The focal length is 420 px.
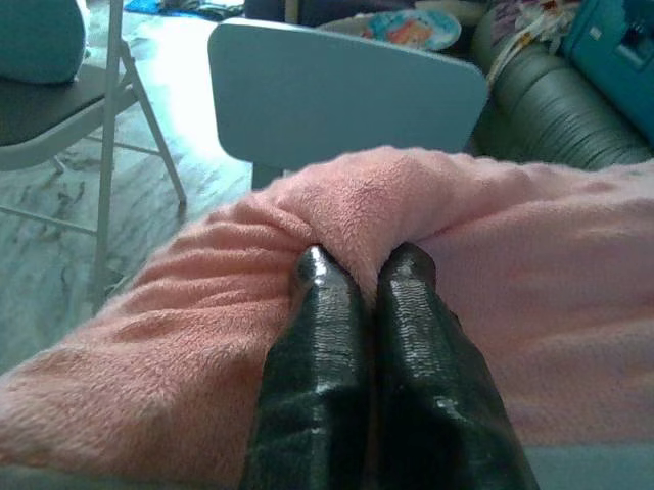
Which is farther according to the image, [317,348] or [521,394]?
[521,394]

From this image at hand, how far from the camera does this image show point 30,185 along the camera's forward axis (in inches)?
45.41

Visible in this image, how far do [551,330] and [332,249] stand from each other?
2.30 inches

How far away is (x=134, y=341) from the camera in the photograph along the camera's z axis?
0.294 feet

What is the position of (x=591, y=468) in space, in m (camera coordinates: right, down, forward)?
(0.049, 0.042, 0.077)

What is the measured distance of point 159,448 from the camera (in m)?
0.069

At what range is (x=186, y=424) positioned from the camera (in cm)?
7.3

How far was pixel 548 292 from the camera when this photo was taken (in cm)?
10.6

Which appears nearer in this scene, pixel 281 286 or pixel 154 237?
pixel 281 286

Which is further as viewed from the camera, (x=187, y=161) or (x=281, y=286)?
(x=187, y=161)

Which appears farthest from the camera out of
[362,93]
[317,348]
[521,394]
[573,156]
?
[573,156]

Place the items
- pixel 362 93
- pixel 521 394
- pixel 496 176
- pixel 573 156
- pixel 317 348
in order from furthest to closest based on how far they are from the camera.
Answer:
pixel 573 156
pixel 362 93
pixel 496 176
pixel 521 394
pixel 317 348

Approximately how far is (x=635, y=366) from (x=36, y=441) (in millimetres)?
114

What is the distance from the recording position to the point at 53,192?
114.5 centimetres

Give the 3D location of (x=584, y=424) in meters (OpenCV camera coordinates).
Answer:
(0.050, 0.036, 0.082)

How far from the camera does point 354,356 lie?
0.061 metres

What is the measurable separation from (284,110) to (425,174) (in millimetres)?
442

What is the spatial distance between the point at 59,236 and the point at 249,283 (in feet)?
3.777

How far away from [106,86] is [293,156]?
1.551ft

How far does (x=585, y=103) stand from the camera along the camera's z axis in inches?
36.53

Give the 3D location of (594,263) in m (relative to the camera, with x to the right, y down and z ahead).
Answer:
(0.069, 0.005, 0.108)

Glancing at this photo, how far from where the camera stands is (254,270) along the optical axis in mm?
109

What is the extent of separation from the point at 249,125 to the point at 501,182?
46.4cm
